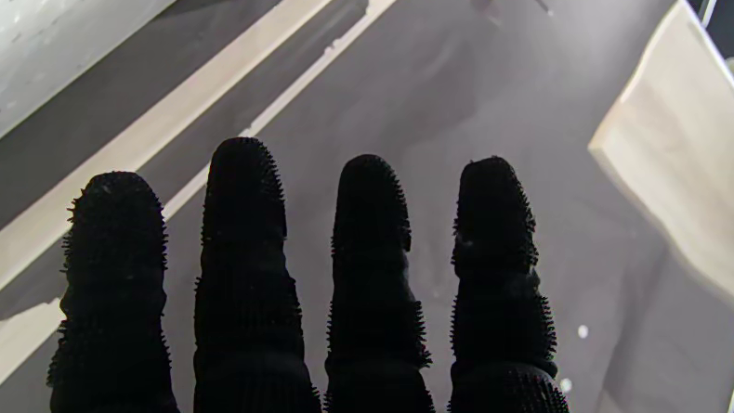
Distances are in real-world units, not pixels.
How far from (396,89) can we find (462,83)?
125mm

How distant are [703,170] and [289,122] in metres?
0.951

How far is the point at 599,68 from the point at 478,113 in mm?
337

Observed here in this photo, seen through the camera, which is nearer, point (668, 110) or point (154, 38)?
point (154, 38)

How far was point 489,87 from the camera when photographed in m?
0.801

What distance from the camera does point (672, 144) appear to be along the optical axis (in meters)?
1.038

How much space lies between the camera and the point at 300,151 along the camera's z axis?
2.095 ft

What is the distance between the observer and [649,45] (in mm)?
1034

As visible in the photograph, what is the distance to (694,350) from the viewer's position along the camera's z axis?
39.58 inches

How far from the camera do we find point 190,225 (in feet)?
1.883

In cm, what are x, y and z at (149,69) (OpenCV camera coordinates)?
(-24.1, -15.3, 55.6)

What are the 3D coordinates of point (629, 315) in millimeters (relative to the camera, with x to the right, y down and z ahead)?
(473, 194, 921)

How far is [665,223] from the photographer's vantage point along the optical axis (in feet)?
3.278

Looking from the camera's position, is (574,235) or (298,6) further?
(574,235)

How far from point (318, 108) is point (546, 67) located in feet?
1.489

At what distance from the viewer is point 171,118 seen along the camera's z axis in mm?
565

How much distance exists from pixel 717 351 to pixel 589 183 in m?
0.486

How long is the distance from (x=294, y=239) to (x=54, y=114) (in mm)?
288

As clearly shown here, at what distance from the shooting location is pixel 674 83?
106.4 centimetres

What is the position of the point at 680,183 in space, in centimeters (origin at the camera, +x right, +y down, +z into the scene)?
(65.3, -4.9, 103.9)

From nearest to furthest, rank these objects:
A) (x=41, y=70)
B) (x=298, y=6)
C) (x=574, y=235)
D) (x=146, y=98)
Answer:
(x=41, y=70) → (x=146, y=98) → (x=298, y=6) → (x=574, y=235)

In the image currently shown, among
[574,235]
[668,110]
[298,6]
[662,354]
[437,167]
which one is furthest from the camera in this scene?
[668,110]

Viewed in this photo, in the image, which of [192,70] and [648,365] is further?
[648,365]
